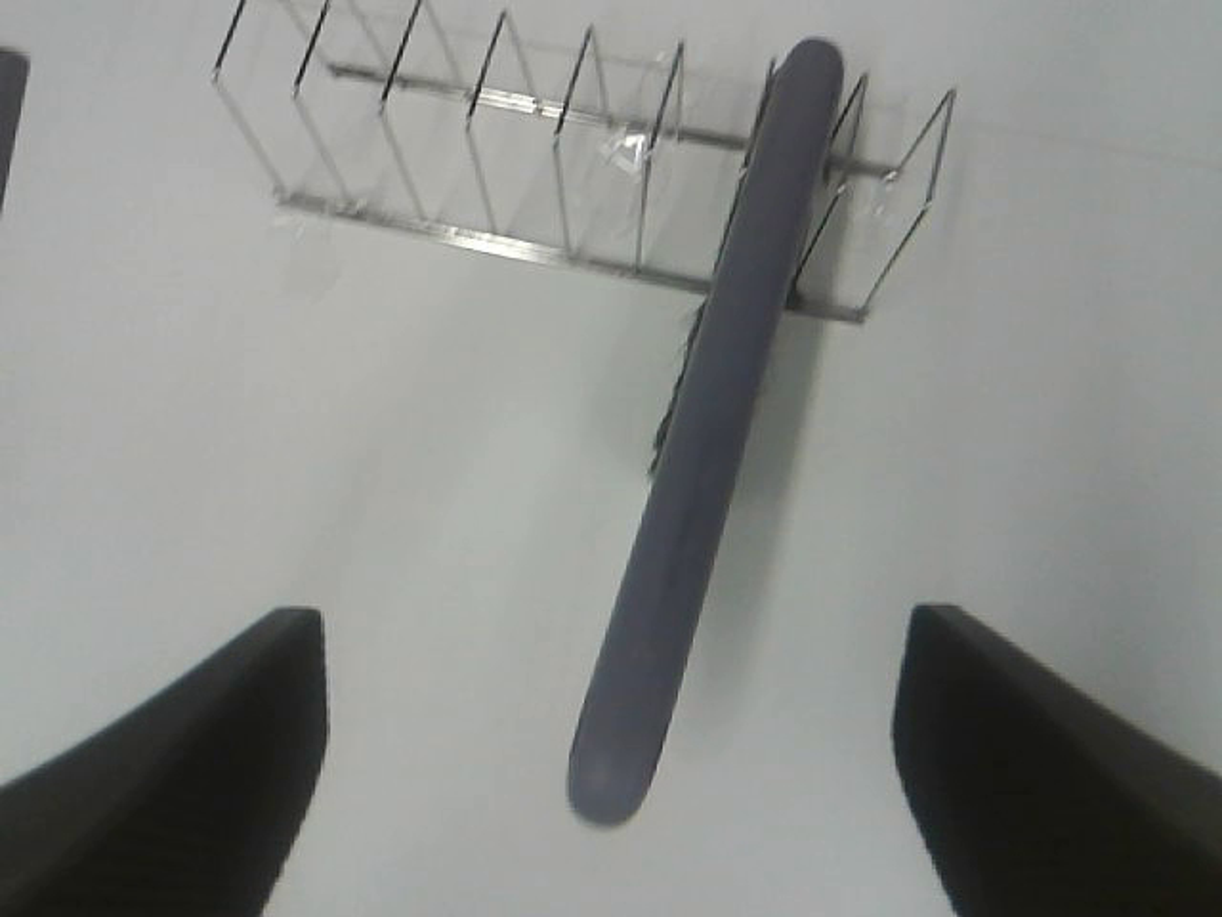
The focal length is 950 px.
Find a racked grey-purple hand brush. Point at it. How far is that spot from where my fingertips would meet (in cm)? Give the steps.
Where the fingertips would meet: pixel (612, 674), depth ≈ 12.0 cm
Racked grey-purple hand brush: pixel (711, 440), depth ≈ 33.5 cm
Ahead = object depth - fingertip depth = 33.5 - 12.0 = 21.5 cm
Right of the fingertips ≈ 3.5 cm
Down from the fingertips ≈ -2.6 cm
Distance = √(ahead² + right² + down²) = √(21.5² + 3.5² + (-2.6)²) = 21.9 cm
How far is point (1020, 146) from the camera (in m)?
0.493
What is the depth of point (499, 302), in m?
0.478
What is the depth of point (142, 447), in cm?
46.3
